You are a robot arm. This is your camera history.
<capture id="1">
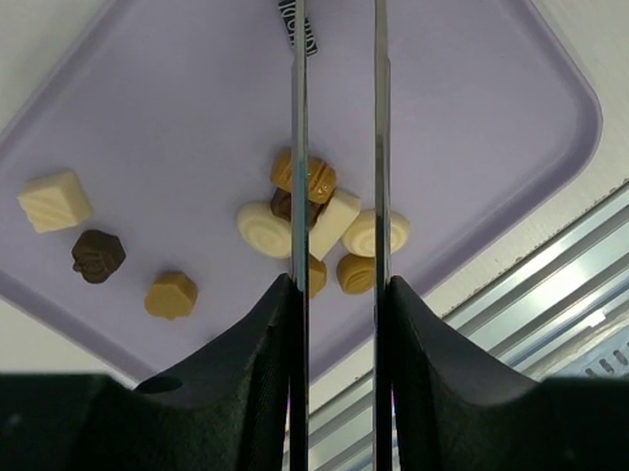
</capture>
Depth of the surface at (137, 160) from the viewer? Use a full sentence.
Looking through the camera, the surface at (137, 160) is about 10.6in away.
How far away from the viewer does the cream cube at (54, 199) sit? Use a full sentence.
Seen from the camera, the cream cube at (54, 199) lies at a depth of 10.3in.
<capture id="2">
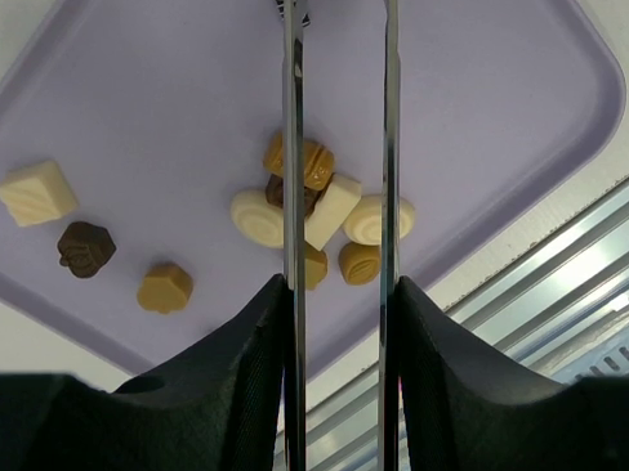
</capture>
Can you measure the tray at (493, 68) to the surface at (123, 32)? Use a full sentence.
The real-world distance between the tray at (493, 68) and the surface at (123, 32) is approximately 6.6in.
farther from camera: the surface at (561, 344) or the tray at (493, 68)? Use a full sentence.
Measured from the camera, the farther of the surface at (561, 344) and the tray at (493, 68) is the surface at (561, 344).
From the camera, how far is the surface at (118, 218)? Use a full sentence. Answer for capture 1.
From where the picture was taken, the surface at (118, 218) is about 11.2in away.
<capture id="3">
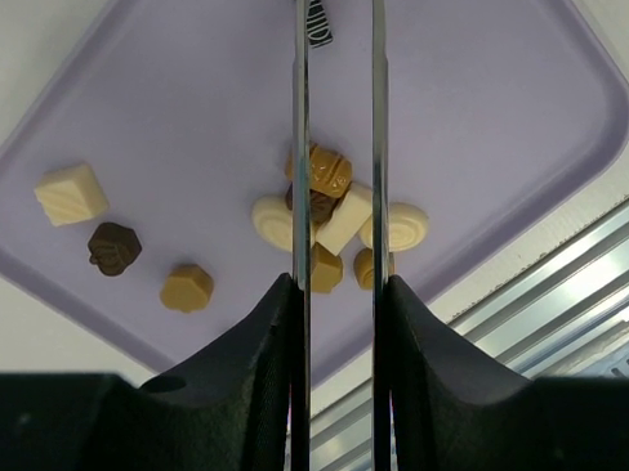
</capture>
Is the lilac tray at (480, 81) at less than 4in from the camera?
nope
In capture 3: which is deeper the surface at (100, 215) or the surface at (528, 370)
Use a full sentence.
In terms of distance to the camera, between the surface at (100, 215) and the surface at (528, 370) the larger belongs to the surface at (528, 370).
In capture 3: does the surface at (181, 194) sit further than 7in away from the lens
yep
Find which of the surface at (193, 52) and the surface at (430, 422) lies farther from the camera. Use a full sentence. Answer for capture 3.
Of the surface at (193, 52) and the surface at (430, 422), the more remote from the camera is the surface at (193, 52).
